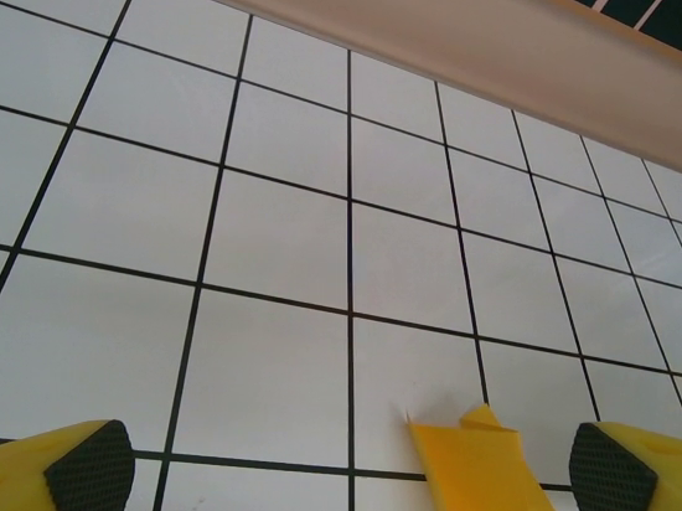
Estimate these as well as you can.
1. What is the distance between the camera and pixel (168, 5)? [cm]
42.9 cm
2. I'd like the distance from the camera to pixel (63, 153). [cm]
31.3 cm
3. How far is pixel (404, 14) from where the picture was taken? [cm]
50.7 cm
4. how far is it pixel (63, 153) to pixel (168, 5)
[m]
0.193 m
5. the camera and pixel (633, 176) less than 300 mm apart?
no
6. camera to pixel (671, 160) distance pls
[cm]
66.4 cm
